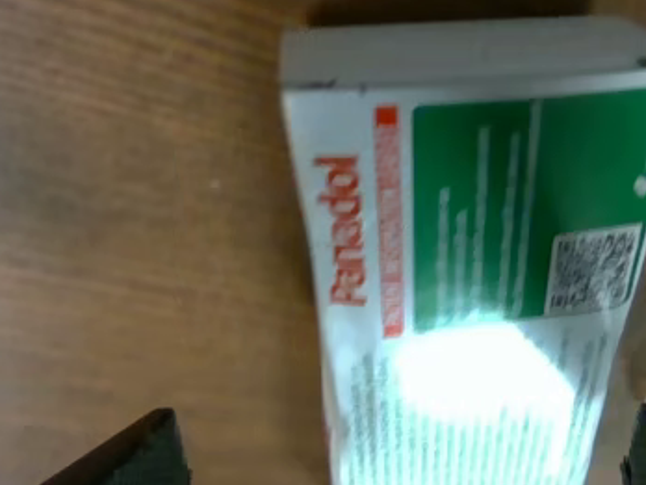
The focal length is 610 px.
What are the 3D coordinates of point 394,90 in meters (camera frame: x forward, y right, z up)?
(0.068, 0.008, 0.017)

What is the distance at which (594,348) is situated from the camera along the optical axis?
90 mm

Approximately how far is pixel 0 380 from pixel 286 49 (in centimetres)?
8.9

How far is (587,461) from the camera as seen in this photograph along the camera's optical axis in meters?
0.109

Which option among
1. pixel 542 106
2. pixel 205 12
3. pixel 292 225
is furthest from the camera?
pixel 292 225

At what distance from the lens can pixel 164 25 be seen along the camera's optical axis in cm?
9.0

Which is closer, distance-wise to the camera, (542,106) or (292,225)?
(542,106)

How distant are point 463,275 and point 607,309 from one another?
0.025 metres

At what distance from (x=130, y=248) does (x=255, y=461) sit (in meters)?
0.063

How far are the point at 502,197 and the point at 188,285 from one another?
64mm

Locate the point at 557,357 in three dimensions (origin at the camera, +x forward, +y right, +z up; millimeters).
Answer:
(91, 37, -18)

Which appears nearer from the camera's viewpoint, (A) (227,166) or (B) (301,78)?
(B) (301,78)

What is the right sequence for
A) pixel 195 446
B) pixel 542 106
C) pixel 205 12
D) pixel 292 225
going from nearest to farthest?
pixel 542 106 → pixel 205 12 → pixel 292 225 → pixel 195 446

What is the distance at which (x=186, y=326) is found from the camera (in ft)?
0.399

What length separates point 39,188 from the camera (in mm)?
104

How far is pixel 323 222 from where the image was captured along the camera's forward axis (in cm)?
7.7

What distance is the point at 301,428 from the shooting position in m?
0.140

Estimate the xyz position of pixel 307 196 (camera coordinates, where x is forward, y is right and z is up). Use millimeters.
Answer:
(75, -2, 6)

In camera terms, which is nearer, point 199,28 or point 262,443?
point 199,28

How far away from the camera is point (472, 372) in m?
0.093

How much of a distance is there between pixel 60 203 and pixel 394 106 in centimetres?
6.4

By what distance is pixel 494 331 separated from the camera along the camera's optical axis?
8.8cm

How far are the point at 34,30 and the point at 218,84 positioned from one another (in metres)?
0.025
